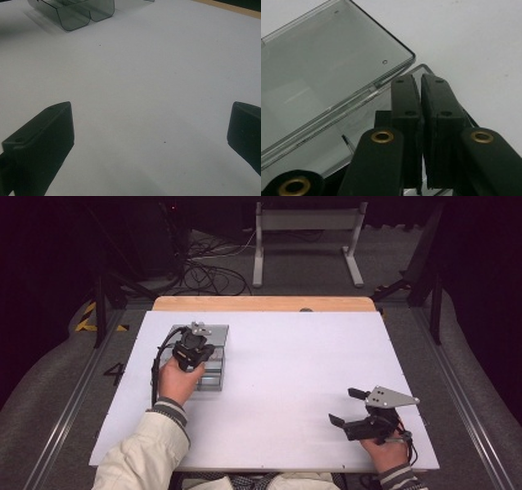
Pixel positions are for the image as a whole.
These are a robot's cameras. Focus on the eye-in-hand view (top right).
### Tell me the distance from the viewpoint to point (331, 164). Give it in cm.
17.6

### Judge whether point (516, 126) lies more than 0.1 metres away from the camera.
yes

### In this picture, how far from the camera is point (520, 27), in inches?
8.2

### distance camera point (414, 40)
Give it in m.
0.216

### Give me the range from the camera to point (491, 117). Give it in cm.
17.9

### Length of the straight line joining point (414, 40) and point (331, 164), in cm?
11.6

